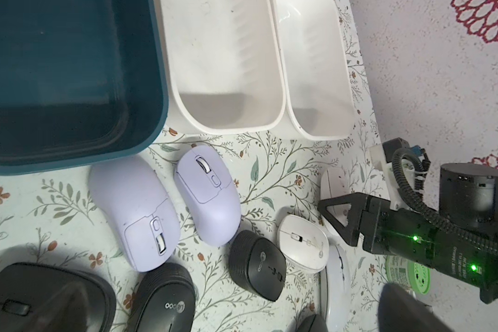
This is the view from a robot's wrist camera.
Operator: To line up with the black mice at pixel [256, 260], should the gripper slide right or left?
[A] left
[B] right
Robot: [B] right
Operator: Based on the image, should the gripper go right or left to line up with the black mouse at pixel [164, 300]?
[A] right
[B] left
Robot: [B] left
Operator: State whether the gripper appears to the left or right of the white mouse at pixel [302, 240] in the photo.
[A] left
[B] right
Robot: [A] left
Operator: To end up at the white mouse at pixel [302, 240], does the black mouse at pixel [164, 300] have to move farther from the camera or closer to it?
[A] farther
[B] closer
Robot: [A] farther
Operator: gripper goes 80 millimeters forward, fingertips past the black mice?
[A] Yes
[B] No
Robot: [B] No
